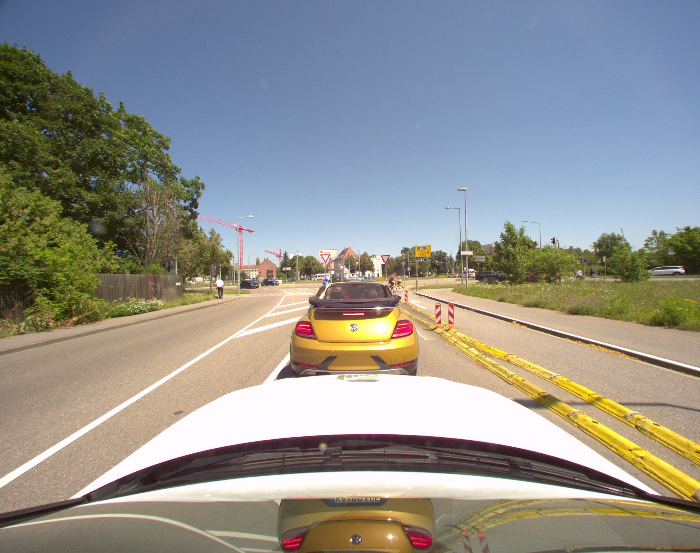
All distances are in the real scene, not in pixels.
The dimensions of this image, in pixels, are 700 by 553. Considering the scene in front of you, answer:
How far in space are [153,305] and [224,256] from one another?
23.5 m

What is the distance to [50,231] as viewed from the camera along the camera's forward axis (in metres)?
12.1

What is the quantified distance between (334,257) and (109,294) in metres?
16.7

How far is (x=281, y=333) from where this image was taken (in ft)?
23.4

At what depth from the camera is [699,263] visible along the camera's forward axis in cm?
4472

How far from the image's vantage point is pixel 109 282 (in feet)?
41.3

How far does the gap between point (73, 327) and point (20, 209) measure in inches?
235

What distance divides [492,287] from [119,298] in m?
22.9

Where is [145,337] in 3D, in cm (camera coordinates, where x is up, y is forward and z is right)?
(-181, 772, -618)

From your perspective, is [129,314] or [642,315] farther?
[129,314]

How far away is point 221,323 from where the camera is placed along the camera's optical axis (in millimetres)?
9614

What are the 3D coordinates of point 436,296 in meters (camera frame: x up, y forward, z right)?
(-1.43, 17.28, 5.38)

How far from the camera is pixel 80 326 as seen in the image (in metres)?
9.75

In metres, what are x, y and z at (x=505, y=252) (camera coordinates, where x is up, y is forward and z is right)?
(2.02, 24.35, 14.03)

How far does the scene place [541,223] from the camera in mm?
44809

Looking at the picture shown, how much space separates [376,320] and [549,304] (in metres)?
9.79

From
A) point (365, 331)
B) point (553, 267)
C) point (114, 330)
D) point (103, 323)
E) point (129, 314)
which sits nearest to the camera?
point (365, 331)

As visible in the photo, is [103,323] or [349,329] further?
[103,323]

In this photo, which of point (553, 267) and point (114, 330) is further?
point (553, 267)

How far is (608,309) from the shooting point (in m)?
8.00

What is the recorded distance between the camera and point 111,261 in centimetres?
1323

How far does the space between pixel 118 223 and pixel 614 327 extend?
23660 millimetres

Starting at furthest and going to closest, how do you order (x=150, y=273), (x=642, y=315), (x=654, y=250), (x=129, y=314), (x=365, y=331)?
(x=654, y=250)
(x=150, y=273)
(x=129, y=314)
(x=642, y=315)
(x=365, y=331)
